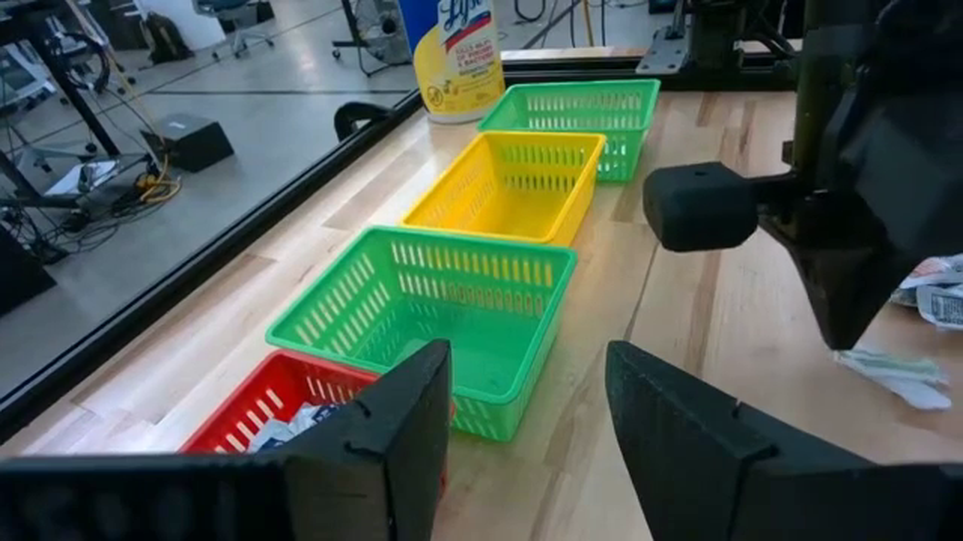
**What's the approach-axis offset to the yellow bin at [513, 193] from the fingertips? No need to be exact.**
35 centimetres

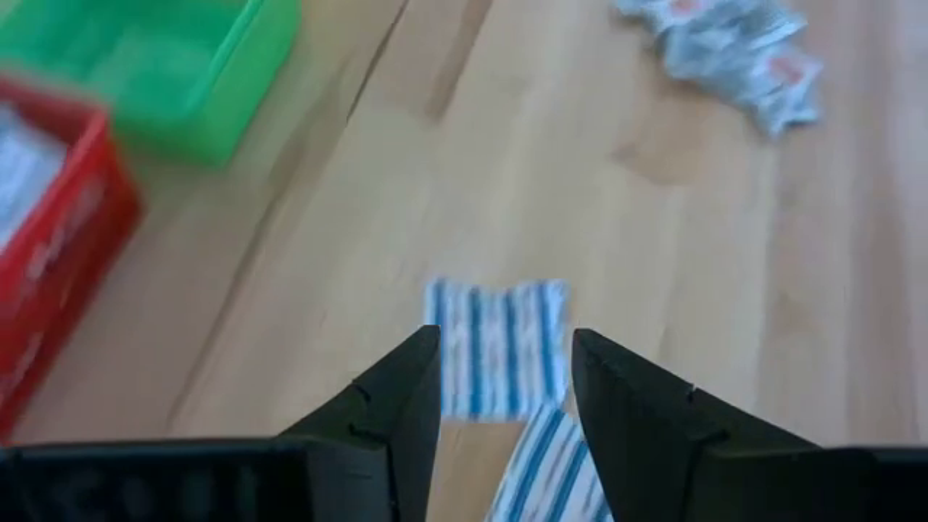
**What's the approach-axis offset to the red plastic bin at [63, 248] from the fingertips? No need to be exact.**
6 centimetres

